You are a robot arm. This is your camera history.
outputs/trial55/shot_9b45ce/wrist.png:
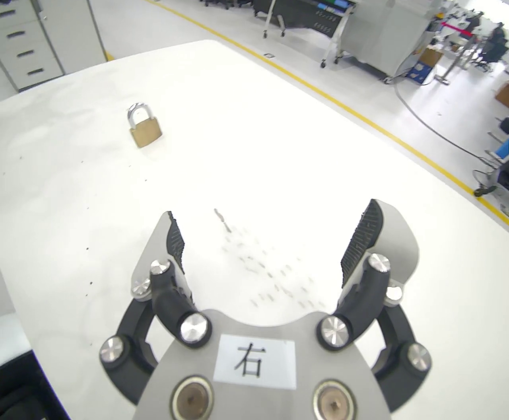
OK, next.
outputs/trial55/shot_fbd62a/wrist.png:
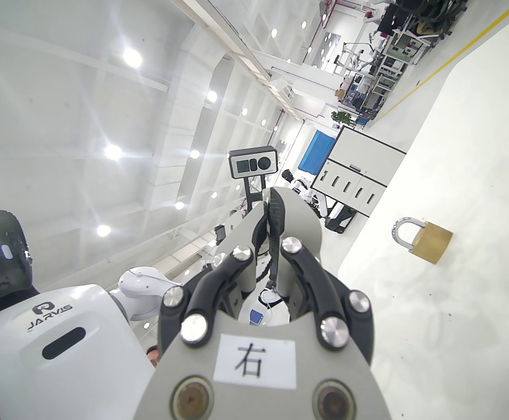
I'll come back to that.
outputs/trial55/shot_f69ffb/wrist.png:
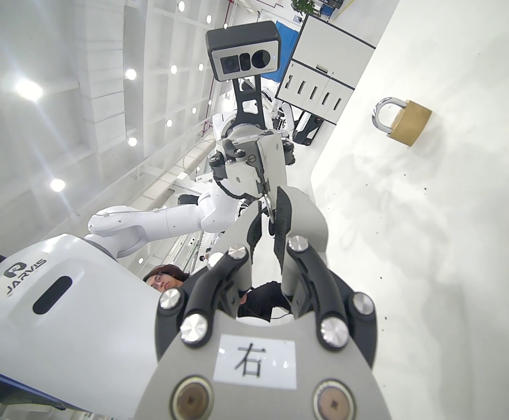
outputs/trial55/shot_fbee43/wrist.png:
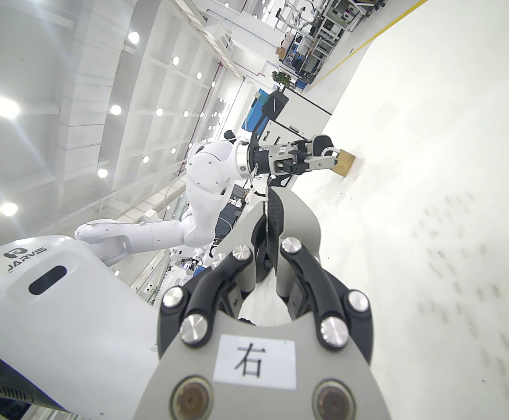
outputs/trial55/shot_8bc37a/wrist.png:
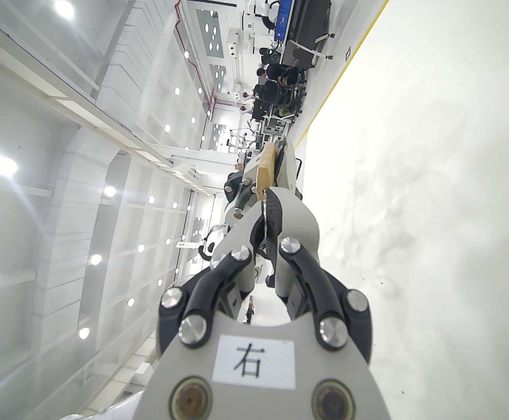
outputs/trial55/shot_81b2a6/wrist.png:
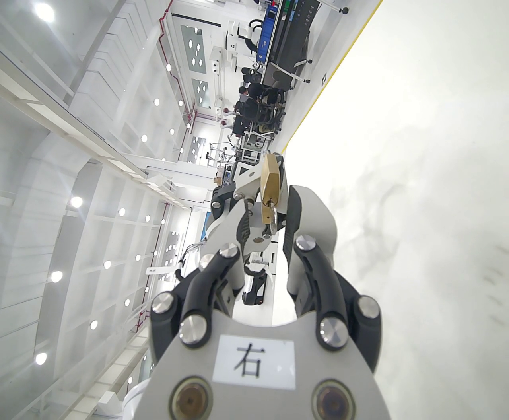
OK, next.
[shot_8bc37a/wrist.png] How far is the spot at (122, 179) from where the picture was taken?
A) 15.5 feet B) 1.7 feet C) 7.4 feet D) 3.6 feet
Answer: A)
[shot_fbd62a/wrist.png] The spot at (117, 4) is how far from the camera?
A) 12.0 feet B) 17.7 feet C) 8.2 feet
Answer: C)
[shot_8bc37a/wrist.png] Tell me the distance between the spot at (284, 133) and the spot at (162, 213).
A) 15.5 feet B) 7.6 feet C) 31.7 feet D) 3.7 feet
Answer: A)
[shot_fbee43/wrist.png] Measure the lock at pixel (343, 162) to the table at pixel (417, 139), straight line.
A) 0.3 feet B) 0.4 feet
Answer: B)
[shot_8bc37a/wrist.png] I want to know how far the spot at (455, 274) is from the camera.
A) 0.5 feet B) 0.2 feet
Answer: A)
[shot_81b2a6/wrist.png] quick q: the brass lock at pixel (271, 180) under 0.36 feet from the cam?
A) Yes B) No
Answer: B)
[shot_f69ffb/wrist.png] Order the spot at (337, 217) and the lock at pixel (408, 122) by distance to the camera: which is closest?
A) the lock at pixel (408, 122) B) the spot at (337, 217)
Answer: A)
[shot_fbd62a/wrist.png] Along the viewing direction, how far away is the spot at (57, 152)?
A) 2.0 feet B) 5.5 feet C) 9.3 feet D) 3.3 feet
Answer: C)
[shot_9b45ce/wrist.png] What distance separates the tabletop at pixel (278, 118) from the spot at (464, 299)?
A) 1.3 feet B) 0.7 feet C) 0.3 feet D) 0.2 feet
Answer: A)
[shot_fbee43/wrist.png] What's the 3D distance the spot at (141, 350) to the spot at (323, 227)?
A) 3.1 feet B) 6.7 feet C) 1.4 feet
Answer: C)
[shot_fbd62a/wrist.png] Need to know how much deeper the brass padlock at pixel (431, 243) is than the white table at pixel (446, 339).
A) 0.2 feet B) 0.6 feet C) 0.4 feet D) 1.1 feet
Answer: A)
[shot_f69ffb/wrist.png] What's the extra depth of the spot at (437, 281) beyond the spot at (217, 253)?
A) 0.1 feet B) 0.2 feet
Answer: B)
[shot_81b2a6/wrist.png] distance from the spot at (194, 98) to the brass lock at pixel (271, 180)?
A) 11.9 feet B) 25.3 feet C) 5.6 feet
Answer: B)
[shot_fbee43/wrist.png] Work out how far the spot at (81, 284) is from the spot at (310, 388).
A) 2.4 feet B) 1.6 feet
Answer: B)
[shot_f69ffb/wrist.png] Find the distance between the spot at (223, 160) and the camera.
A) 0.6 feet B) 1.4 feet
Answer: A)
